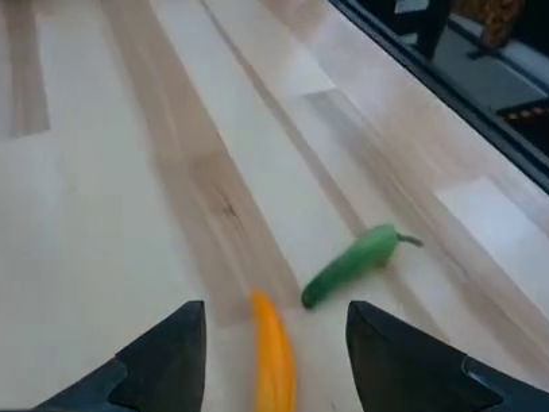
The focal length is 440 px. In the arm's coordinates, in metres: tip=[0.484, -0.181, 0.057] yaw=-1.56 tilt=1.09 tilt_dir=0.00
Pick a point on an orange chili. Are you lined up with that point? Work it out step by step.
Orange chili: pixel (270, 368)
Spot straight below the gripper: (265, 407)
Gap right in the image ~ 0.002 m
Gap up in the image ~ 0.014 m
Image right, in the arm's axes = (cos(yaw), sin(yaw)) = (cos(-1.56), sin(-1.56)) = (0.011, -1.000)
Image up, in the arm's axes = (-sin(yaw), cos(yaw)) = (1.000, 0.011)
Move = gap right * image right + gap up * image up = 0.002 * (0.011, -1.000) + 0.014 * (1.000, 0.011) = (0.014, -0.002) m
New position = tip + move = (0.484, -0.181) + (0.014, -0.002) = (0.498, -0.183) m
Distance to move = sqrt(0.014**2 + (-0.002)**2) = 0.014 m
Lined up (within 0.02 m)? 0.014 < 0.02, so yes
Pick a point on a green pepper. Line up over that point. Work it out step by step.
Green pepper: pixel (351, 264)
Spot straight below the gripper: (265, 407)
Gap right in the image ~ 0.039 m
Gap up in the image ~ 0.061 m
Image right, in the arm's axes = (cos(yaw), sin(yaw)) = (cos(-1.56), sin(-1.56)) = (0.011, -1.000)
Image up, in the arm's axes = (-sin(yaw), cos(yaw)) = (1.000, 0.011)
Move = gap right * image right + gap up * image up = 0.039 * (0.011, -1.000) + 0.061 * (1.000, 0.011) = (0.061, -0.038) m
New position = tip + move = (0.484, -0.181) + (0.061, -0.038) = (0.545, -0.219) m
Distance to move = sqrt(0.061**2 + (-0.038)**2) = 0.072 m
Lined up before the move (within 0.02 m)? 0.072 >= 0.02, so no
